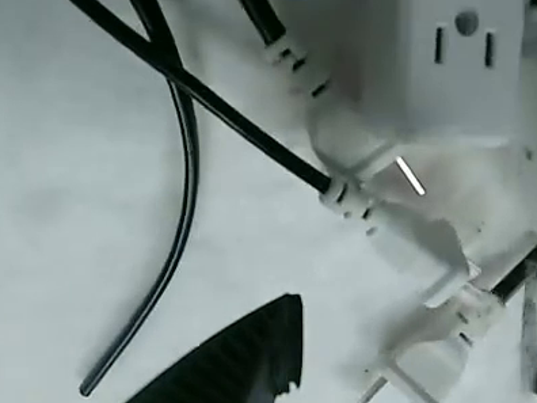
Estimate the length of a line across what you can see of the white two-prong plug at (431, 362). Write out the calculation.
Real size ~ 1.9 cm
Opposite edges: (400, 343), (458, 378)
Size in pixels = sqrt((458 - 400)**2 + (378 - 343)**2) = 68 px
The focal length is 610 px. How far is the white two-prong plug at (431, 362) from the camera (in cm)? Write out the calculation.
Depth = focal length * real size / size in pixels = 610 * 1.9 / 68 = 17.0 cm
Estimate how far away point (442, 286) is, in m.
0.14
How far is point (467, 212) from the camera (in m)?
0.17
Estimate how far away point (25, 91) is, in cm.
13.4
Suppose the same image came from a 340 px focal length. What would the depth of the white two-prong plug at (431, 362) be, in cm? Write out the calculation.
Depth = focal length * real size / size in pixels = 340 * 1.9 / 68 = 9.5 cm
